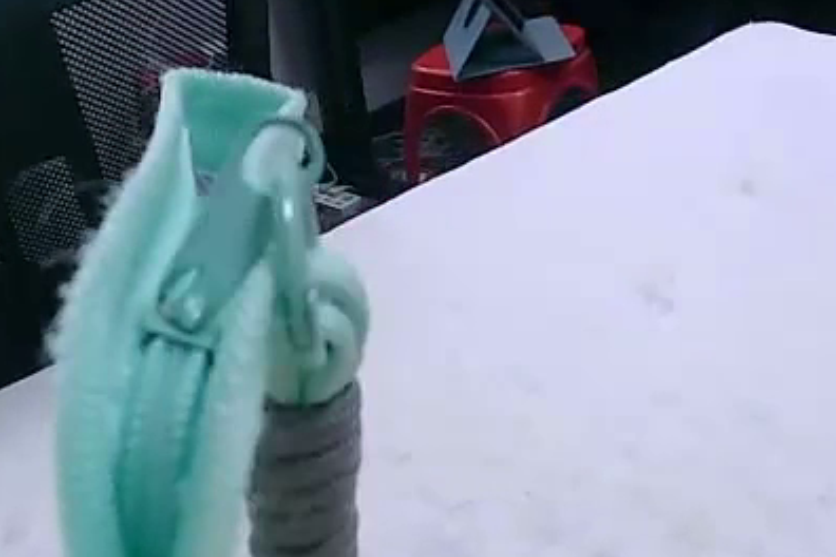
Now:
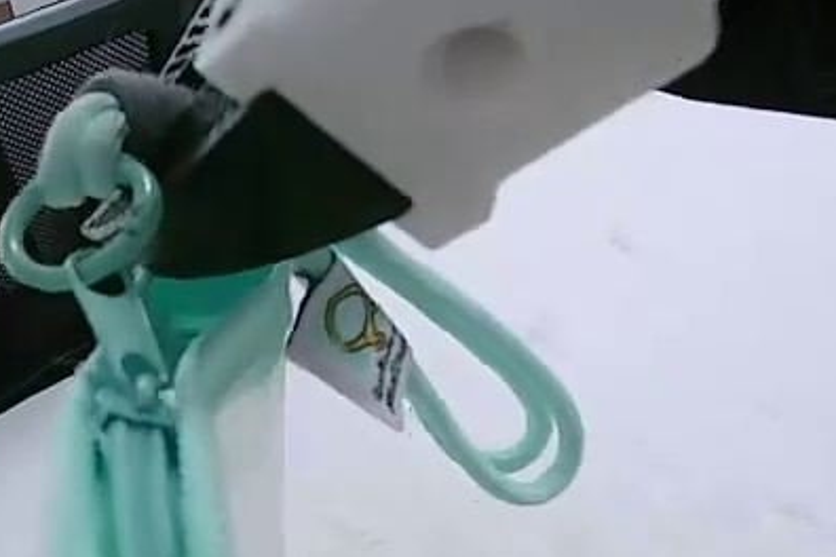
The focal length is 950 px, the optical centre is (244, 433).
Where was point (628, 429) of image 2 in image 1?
[746, 396]
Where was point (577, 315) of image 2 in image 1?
[689, 271]
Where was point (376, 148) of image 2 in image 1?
moved
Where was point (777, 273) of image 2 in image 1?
out of view
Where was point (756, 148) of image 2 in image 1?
out of view
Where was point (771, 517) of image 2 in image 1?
out of view
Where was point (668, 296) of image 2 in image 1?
[792, 252]
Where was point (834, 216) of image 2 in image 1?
out of view
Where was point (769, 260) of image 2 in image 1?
out of view
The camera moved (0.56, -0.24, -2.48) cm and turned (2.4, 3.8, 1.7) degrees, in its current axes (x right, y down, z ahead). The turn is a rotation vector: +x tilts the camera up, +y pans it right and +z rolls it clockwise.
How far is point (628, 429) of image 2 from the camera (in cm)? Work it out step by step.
Match in image 1: (746, 396)
Lens distortion: small
With the camera's turn undone = (746, 396) rotated by (-2.4, -3.8, -1.7) degrees = (667, 423)
Parallax in x = 667 - 628 = 39 px
Pixels from centre = 667 - 244 = 423 px
Depth = (focal length * move right - pixels from centre * move ahead) / parallax = (950 * 0.56 - 423 * (-2.48)) / 39 = (532 - (-1049.04)) / 39 = 1581.04 / 39 = 40.5 cm
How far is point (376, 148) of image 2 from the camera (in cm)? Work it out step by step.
Match in image 1: it moved, so can't triangulate
Depth by eye ~ 12.5 cm
